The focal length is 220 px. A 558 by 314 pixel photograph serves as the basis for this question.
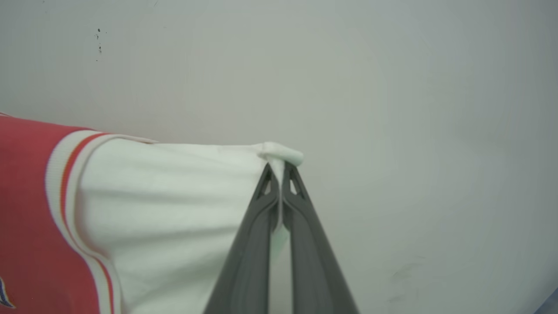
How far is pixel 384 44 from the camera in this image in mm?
304

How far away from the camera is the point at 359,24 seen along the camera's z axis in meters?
0.297

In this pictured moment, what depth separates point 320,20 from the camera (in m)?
0.294

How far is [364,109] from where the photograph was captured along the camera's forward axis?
32.8 cm
